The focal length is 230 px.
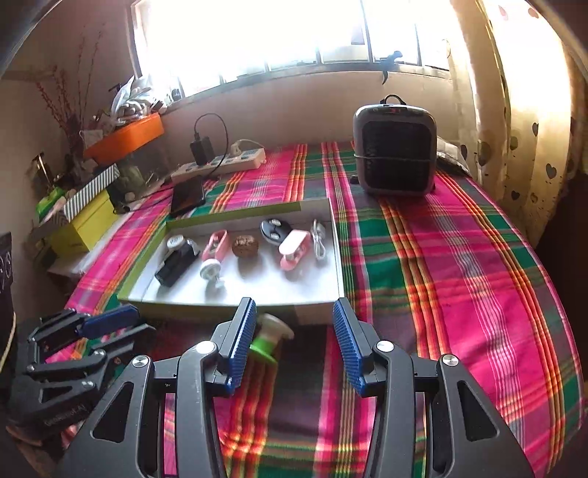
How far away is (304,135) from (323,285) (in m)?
0.492

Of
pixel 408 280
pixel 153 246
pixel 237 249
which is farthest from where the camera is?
pixel 153 246

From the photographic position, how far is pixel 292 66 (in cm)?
46.3

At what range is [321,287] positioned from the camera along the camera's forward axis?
21.2cm

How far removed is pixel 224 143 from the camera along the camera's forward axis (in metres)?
0.604

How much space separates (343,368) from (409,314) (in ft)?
0.243

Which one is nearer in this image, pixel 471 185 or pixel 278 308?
pixel 278 308

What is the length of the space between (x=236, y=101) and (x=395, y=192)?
50.2 cm

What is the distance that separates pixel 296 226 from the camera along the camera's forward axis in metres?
0.286

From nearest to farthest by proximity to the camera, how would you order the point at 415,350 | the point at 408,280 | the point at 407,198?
the point at 415,350, the point at 408,280, the point at 407,198

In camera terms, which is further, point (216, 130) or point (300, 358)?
point (216, 130)

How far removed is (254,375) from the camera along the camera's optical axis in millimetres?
157

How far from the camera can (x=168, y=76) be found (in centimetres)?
48.5

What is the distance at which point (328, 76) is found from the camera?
453 mm

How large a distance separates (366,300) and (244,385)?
12.8cm

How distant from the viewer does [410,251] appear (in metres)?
0.223

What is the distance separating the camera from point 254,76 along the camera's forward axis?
477 millimetres

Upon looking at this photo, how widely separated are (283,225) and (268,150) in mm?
394

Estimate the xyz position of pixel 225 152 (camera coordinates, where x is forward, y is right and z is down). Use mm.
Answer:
(619, -201, -286)

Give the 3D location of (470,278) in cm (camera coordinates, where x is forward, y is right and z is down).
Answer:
(18.0, 18.6, 3.3)

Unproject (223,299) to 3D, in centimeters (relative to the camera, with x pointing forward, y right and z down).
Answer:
(22.0, -7.1, 5.4)

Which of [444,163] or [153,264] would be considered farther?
[444,163]

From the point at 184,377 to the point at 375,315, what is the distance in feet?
0.530
